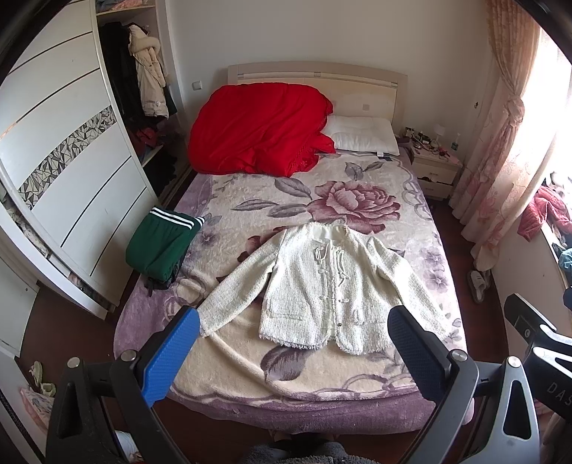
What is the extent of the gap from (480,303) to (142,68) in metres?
2.751

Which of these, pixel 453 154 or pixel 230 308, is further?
pixel 453 154

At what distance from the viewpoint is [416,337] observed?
0.079 metres

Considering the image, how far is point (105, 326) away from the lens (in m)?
1.022

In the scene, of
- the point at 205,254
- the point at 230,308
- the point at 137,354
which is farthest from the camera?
the point at 205,254

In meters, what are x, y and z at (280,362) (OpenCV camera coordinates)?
(-0.019, 0.384, 0.597)

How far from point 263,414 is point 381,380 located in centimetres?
35.7

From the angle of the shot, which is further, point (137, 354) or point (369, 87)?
point (369, 87)

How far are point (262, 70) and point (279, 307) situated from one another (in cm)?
152.2

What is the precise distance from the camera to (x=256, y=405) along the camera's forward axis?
506 mm

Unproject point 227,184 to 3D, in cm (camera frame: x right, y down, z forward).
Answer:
(-30.6, -24.8, 116.0)

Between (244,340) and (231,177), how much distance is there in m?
0.856

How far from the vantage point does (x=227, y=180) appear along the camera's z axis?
46.65 inches

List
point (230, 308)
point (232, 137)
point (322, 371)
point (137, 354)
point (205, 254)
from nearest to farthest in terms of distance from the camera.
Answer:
1. point (137, 354)
2. point (322, 371)
3. point (230, 308)
4. point (205, 254)
5. point (232, 137)

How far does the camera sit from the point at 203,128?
47.22 inches

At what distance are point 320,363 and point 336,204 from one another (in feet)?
2.288

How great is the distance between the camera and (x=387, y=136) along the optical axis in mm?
1301

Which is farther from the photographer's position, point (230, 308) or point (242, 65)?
point (242, 65)

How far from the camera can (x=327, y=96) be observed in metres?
1.363

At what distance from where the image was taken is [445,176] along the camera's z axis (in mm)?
1393

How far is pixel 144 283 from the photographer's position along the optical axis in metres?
0.802

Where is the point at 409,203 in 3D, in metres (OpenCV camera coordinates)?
(0.617, -0.148, 1.024)

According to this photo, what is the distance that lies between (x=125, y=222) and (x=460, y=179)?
94.73 inches
